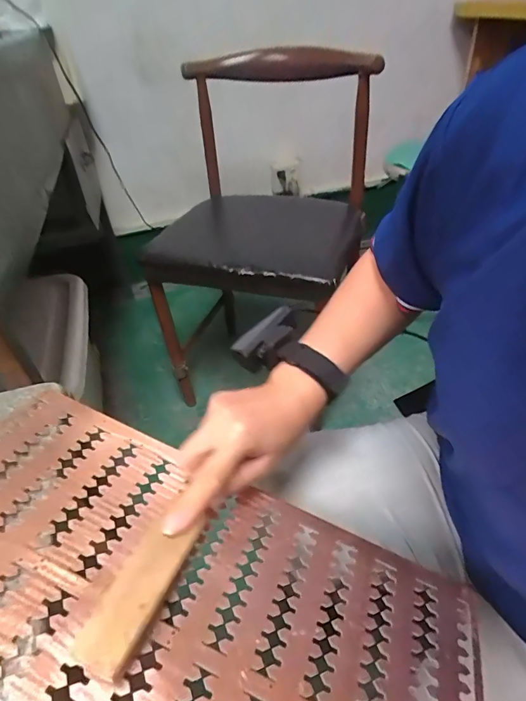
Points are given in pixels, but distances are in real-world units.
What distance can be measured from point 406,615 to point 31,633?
0.246 m

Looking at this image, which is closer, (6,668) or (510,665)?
(6,668)

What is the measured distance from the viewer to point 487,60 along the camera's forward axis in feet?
3.951

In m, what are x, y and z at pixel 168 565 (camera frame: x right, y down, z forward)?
(-0.060, 0.136, 0.266)

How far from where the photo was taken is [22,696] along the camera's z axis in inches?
8.77

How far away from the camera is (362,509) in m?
0.413

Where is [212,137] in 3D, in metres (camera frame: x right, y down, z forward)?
(-0.125, -0.528, 1.041)

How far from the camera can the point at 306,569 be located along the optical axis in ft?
1.026

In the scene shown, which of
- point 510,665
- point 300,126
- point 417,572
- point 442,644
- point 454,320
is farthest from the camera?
point 300,126

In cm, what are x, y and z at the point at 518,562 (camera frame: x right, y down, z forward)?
(16.9, 14.0, 27.8)

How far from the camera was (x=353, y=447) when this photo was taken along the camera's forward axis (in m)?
0.462

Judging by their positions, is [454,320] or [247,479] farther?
[247,479]

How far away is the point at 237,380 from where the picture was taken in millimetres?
1158

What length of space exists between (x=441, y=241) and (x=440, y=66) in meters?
1.462

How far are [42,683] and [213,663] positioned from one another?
0.094 m

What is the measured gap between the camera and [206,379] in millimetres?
1097

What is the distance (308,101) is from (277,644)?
4.755ft

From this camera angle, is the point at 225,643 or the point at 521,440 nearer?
the point at 521,440

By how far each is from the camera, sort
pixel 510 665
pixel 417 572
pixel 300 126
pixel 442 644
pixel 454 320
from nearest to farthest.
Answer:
pixel 454 320 < pixel 442 644 < pixel 417 572 < pixel 510 665 < pixel 300 126

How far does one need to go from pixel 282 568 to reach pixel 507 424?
187 mm

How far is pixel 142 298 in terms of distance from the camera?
1.369 meters

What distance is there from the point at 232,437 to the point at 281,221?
28.33 inches

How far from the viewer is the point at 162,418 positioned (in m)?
1.019
